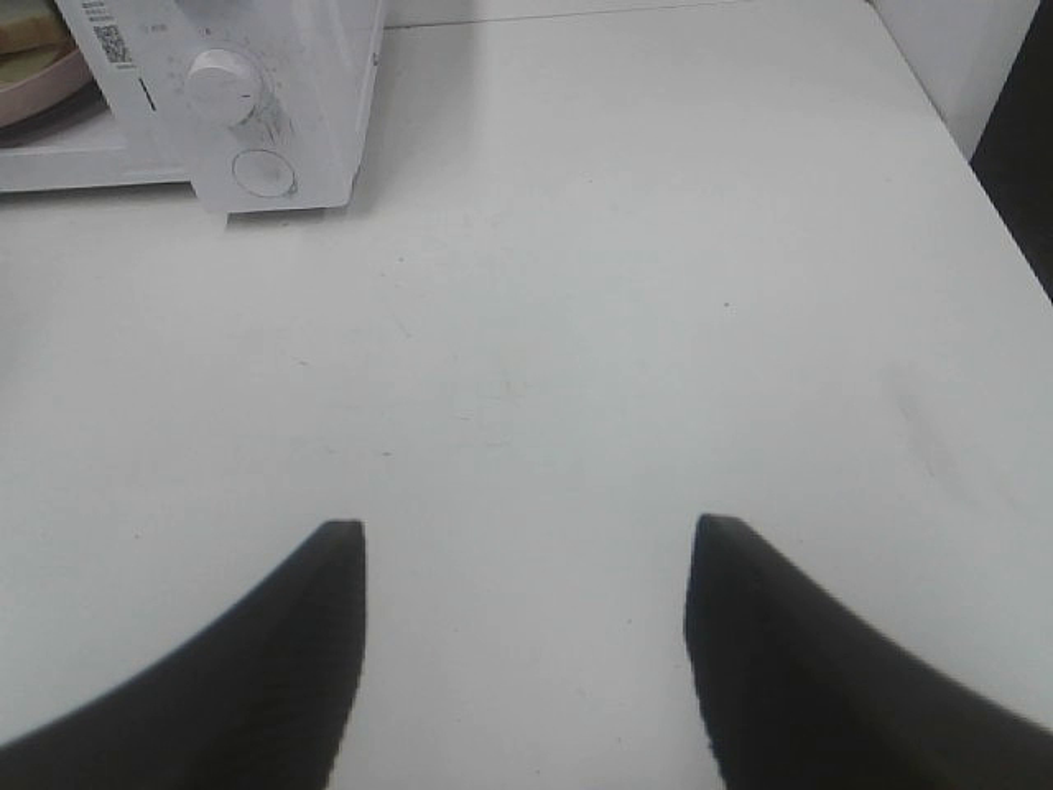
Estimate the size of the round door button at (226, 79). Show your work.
Real span ~ 3.9 cm
Endpoints: (207, 119), (239, 54)
Apparent span = sqrt((239 - 207)**2 + (119 - 54)**2) = 72 px
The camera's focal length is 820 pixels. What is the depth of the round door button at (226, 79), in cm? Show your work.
Distance from the camera = focal length * real span / apparent span = 820 * 3.9 / 72 = 44.4 cm
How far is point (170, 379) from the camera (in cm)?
46.4
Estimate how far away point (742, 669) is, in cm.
9.8
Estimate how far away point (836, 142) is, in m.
0.566
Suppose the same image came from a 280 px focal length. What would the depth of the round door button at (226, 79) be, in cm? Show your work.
Distance from the camera = focal length * real span / apparent span = 280 * 3.9 / 72 = 15.2 cm
